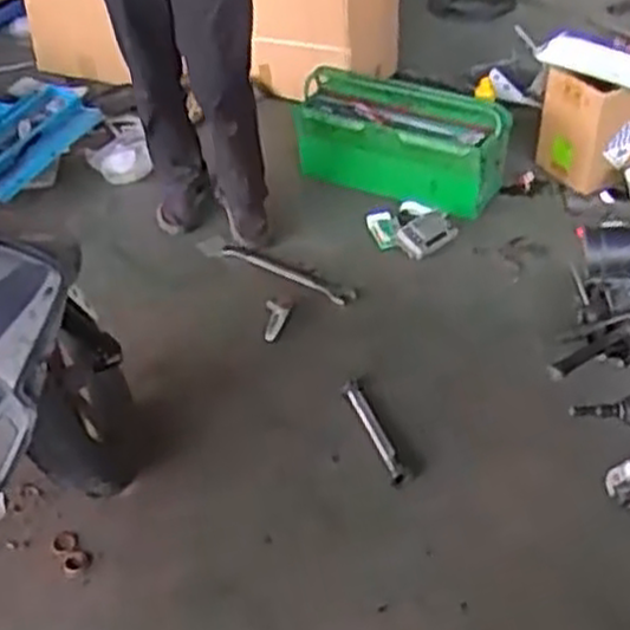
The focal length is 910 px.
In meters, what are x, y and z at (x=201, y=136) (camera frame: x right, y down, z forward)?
(-0.327, -0.515, 2.617)

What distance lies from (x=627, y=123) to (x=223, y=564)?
5.211 ft

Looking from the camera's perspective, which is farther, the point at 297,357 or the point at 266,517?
the point at 297,357

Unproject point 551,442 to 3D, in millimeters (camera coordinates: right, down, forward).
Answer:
(455, 245, 1752)

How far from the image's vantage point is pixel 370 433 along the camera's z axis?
1.853m

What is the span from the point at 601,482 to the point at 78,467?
94.5 cm

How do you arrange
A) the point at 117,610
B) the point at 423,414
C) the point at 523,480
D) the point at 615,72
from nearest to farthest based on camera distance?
the point at 117,610
the point at 523,480
the point at 423,414
the point at 615,72

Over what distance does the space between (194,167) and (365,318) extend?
0.664m

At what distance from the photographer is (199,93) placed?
8.350ft

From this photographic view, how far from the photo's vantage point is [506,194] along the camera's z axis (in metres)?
2.598

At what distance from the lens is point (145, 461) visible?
1.837 metres

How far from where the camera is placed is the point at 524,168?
264.5 cm

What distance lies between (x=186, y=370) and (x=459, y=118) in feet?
3.264

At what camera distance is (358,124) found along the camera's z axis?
2.459 m

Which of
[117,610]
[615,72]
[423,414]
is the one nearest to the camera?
[117,610]

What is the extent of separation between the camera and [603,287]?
83.54 inches

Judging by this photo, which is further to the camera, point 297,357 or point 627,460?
point 297,357

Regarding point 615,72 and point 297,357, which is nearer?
point 297,357

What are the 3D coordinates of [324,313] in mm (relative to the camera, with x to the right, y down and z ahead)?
(22, -3, 2110)

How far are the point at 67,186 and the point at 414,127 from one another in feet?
3.273

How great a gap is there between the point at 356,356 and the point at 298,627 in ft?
2.150

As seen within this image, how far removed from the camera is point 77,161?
259.8 centimetres

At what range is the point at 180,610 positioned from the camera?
1550 millimetres
